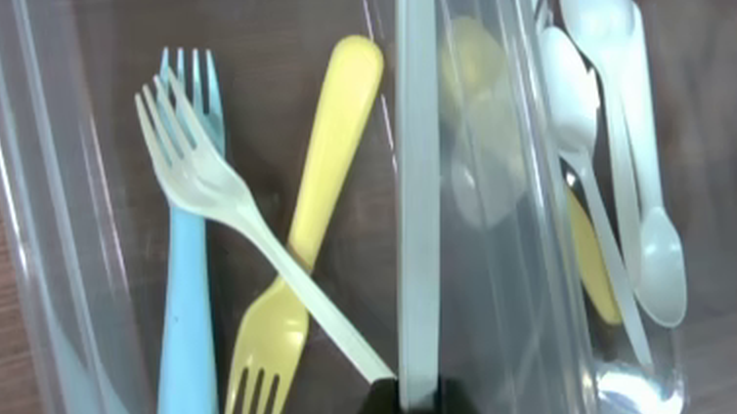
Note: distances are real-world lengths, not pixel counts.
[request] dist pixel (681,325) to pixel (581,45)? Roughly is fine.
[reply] around 15 centimetres
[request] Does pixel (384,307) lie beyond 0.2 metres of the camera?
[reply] yes
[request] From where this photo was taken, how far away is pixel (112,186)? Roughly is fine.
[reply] around 24 centimetres
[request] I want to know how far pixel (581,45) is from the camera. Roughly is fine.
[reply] around 29 centimetres
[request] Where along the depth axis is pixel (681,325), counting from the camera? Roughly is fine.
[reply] around 32 centimetres
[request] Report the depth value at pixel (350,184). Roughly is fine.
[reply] around 27 centimetres
